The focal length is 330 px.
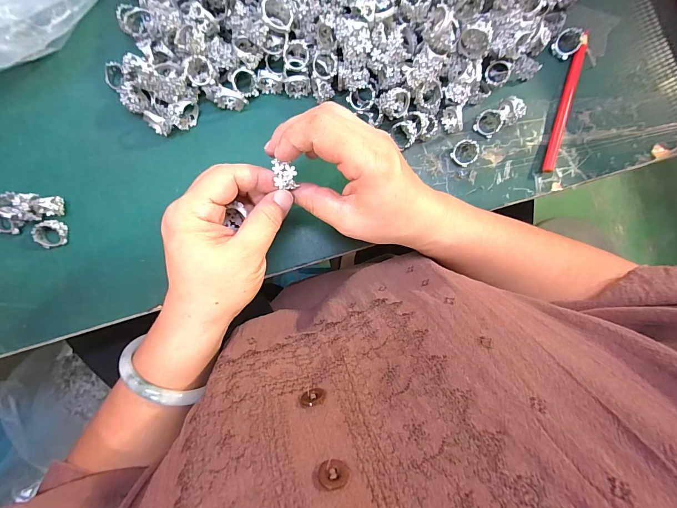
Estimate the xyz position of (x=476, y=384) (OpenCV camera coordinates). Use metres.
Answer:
(0.064, 0.060, 0.151)

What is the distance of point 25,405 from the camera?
0.686 m

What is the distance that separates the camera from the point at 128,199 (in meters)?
0.286

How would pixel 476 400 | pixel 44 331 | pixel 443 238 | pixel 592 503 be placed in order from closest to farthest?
pixel 592 503
pixel 476 400
pixel 443 238
pixel 44 331

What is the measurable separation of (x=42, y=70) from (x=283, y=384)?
0.338 meters

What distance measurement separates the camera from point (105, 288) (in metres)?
0.278

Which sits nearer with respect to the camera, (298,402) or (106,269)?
(298,402)

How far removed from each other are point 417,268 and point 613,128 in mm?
254

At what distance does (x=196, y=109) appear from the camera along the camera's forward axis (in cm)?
28.5

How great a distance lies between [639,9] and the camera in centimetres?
31.8

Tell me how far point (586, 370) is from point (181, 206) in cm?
22.7

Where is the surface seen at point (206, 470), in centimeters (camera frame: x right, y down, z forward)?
(-6.1, 9.9, 15.0)

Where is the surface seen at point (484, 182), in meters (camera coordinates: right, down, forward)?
(0.137, -0.067, 0.306)

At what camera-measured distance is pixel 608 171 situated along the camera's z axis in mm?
311

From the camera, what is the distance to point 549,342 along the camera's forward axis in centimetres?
16.6

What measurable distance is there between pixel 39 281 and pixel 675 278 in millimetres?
482

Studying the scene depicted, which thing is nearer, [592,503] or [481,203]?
[592,503]

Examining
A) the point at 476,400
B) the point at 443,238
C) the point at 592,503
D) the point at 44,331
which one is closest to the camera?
the point at 592,503

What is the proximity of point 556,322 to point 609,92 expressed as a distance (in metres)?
0.274

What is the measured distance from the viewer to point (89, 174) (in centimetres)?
28.4

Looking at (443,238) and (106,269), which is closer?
(443,238)

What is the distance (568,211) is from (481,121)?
3.518 ft

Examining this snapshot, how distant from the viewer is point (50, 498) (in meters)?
0.184
